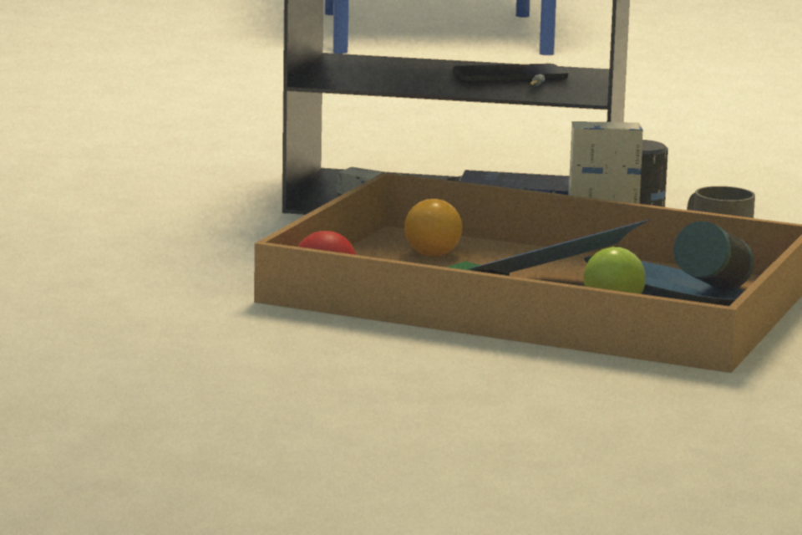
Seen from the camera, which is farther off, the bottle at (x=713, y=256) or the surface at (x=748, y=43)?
The surface at (x=748, y=43) is farther.
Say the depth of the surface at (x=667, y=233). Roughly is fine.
Roughly 320 cm.
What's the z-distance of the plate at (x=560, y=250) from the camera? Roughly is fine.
Somewhere near 293 cm.
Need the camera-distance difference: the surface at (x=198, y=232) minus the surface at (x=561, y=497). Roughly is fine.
About 90 cm.
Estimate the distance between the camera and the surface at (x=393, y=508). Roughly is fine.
The camera is 238 cm from the surface at (x=393, y=508).
